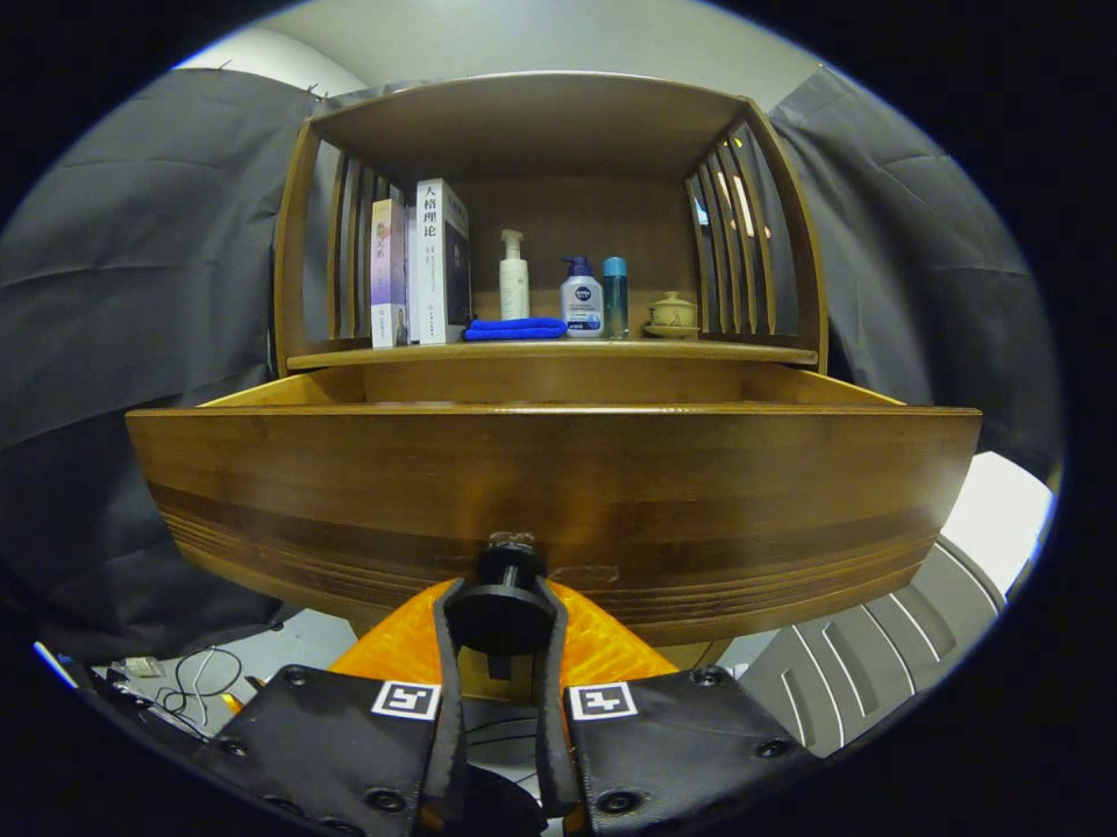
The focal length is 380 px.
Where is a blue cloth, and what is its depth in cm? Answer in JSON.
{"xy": [533, 327], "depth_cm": 48.6}
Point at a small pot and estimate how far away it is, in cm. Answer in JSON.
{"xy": [673, 312], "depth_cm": 50.1}
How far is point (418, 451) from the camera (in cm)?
13.3
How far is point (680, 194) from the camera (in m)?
0.516
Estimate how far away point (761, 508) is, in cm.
12.6
